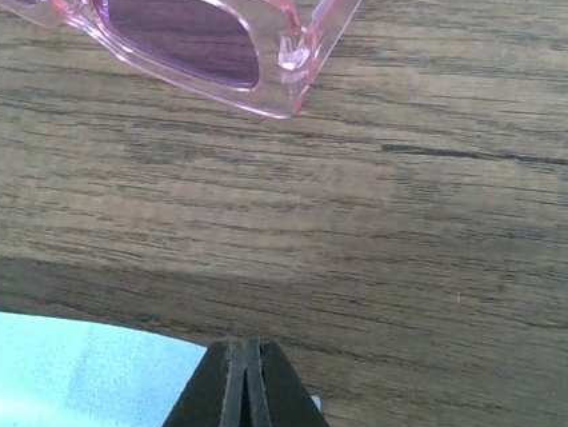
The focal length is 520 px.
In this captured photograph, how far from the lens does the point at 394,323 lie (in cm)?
12.9

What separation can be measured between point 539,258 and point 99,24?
0.422ft

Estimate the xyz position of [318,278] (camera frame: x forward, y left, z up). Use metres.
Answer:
(0.133, -0.008, -0.016)

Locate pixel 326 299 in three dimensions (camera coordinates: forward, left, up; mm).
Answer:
(132, -10, -21)

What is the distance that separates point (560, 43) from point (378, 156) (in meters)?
0.056

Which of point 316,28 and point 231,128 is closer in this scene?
point 316,28

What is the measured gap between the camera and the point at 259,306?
0.134m

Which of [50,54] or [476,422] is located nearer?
[476,422]

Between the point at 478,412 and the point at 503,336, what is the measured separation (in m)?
0.018

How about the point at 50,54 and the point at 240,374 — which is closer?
the point at 240,374

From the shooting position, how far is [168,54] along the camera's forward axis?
0.155 m

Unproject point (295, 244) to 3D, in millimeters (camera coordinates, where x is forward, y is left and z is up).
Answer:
(136, -3, -8)

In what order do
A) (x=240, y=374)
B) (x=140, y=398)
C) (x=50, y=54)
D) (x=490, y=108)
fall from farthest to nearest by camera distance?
(x=50, y=54)
(x=490, y=108)
(x=140, y=398)
(x=240, y=374)

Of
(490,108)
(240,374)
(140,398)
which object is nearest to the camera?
(240,374)

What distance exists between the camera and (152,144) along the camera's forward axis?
0.487 ft

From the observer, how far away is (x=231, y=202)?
0.141 meters

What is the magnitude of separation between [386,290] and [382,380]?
0.021 m

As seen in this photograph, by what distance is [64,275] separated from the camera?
0.142 m

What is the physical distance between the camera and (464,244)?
0.429 ft

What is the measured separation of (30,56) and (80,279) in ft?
0.256

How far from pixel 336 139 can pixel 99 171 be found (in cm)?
6.9

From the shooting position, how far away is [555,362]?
0.123m

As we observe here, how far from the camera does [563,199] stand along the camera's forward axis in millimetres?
130
